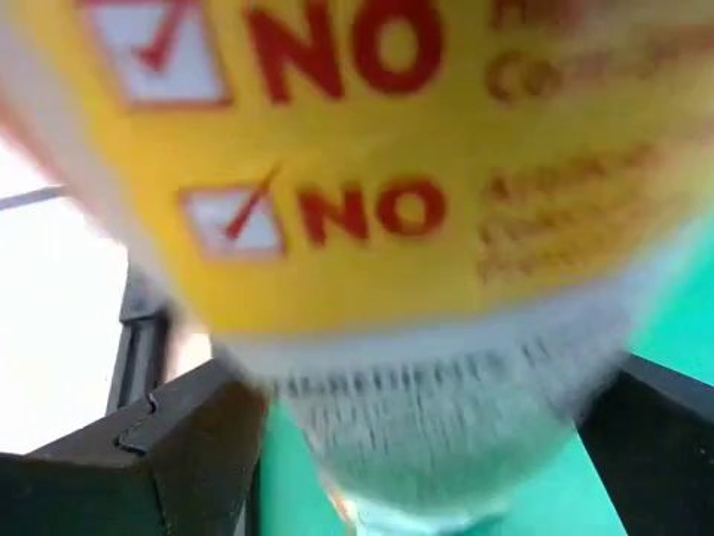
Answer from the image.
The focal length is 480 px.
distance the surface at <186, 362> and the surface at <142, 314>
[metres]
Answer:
0.047
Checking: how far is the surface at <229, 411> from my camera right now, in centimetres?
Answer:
8.1
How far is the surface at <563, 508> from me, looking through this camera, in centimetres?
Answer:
21.1
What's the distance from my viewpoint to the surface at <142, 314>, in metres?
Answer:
0.302
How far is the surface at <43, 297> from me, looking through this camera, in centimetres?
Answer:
35.0
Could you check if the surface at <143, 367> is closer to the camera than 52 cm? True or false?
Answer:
True.
